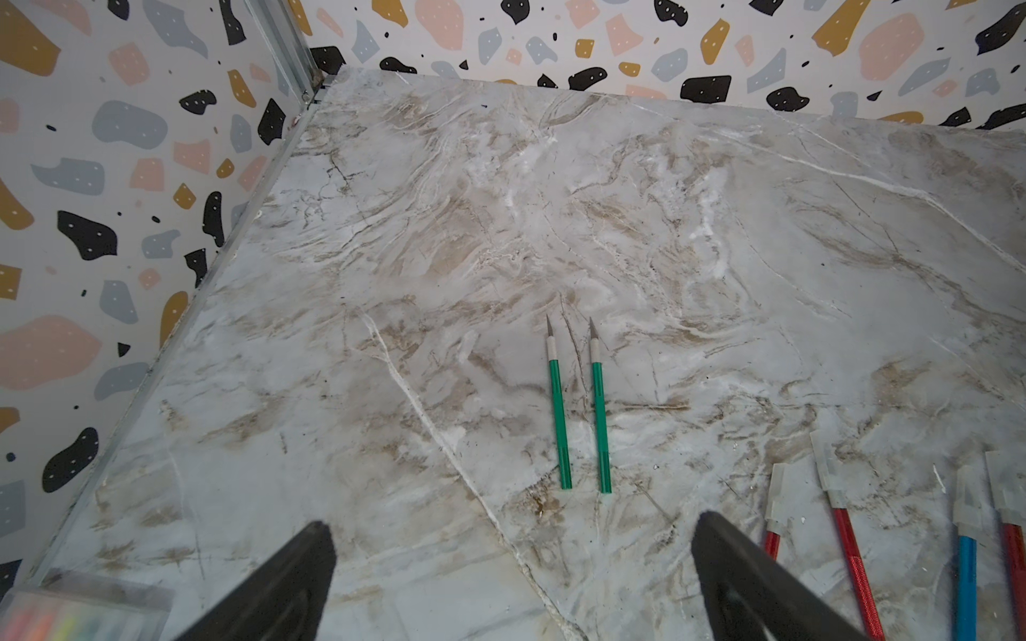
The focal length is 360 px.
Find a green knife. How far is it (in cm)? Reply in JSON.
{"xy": [550, 341], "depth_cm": 30.9}
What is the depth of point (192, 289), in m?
0.39
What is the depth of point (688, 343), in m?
0.31
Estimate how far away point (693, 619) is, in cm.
23.1
